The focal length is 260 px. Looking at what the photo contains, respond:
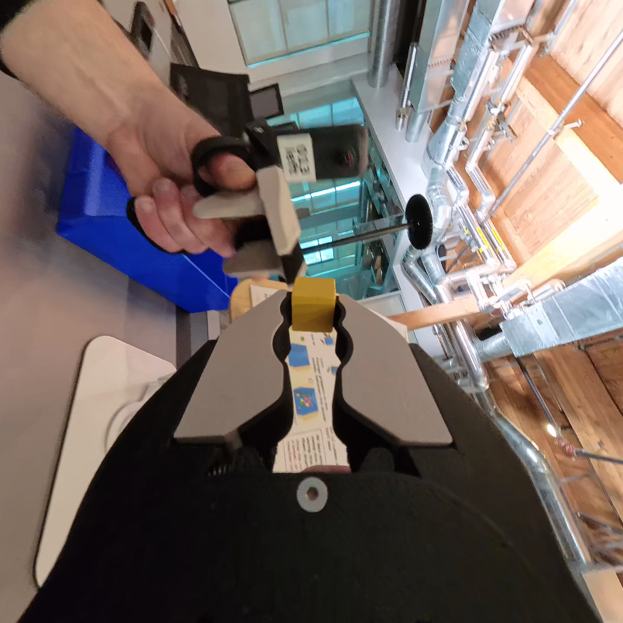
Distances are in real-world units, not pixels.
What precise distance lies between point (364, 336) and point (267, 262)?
11.4cm

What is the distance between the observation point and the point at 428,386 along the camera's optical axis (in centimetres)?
7.8

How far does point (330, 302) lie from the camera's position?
0.388 feet

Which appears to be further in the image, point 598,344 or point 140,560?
point 598,344

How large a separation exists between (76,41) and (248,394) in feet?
0.827

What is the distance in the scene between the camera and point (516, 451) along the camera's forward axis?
2.680 metres

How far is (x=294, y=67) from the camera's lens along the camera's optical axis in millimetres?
4326

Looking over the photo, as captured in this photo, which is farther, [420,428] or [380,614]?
[420,428]

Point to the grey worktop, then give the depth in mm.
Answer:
(67, 286), 280 mm

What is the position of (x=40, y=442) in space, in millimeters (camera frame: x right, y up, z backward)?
(-231, -112, -222)

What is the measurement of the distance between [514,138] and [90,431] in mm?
3838

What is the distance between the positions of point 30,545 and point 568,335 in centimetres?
245.0

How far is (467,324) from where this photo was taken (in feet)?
9.926

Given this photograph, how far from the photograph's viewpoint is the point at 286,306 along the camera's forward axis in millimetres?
121

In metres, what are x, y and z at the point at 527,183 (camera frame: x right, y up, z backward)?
(2.255, 1.334, -2.730)

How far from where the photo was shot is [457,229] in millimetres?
3623

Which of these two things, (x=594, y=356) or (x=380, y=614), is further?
(x=594, y=356)

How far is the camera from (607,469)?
220.8cm
